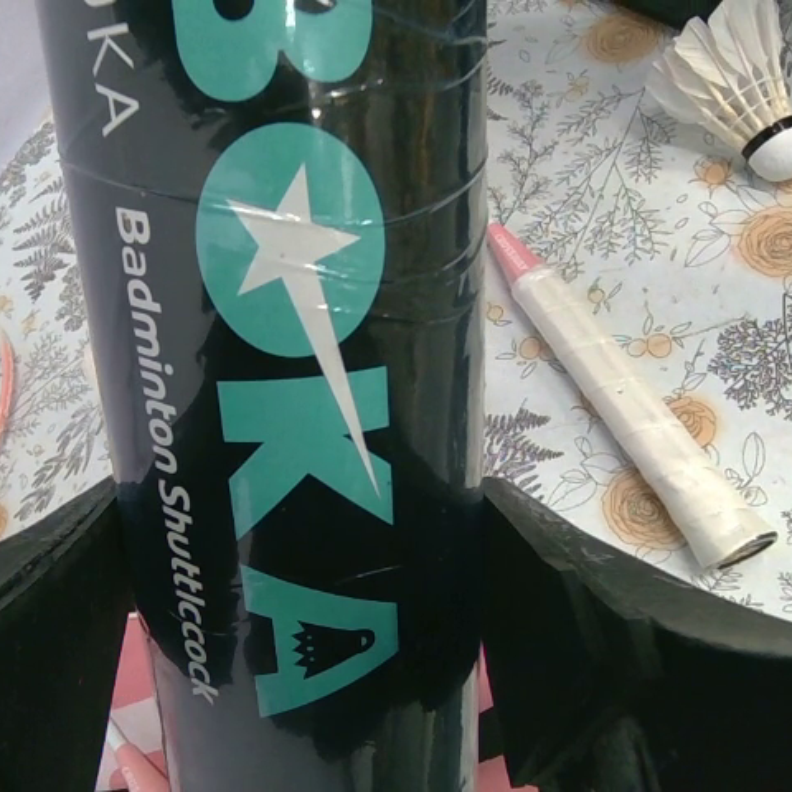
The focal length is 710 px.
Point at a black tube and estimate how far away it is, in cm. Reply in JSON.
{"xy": [271, 122], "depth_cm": 8.5}
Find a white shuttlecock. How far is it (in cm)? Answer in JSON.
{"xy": [716, 86], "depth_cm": 34.2}
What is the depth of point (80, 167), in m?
0.10
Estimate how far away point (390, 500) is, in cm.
10.3
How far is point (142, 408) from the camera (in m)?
0.10
